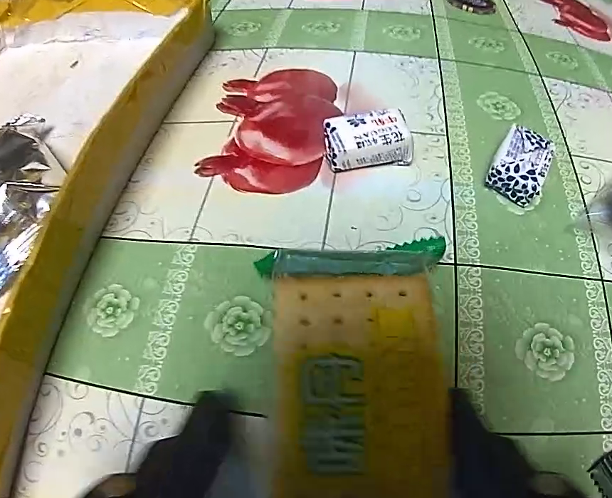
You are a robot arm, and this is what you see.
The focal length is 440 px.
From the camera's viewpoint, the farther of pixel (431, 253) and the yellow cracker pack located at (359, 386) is pixel (431, 253).
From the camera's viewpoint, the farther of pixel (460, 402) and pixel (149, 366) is pixel (149, 366).
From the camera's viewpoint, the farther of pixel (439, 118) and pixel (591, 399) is pixel (439, 118).
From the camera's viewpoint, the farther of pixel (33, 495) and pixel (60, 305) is pixel (60, 305).
